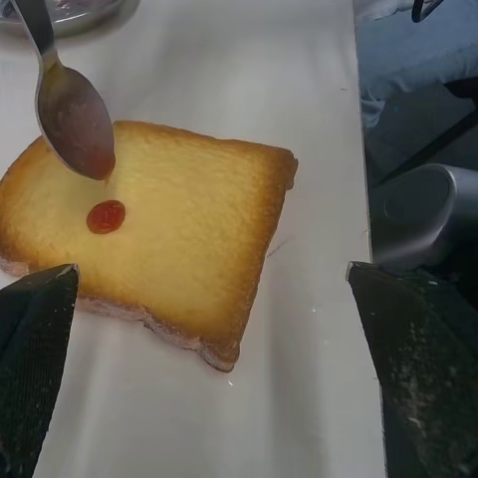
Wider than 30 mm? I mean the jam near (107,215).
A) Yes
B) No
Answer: B) No
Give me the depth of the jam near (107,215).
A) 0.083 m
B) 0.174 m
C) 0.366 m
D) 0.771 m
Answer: B) 0.174 m
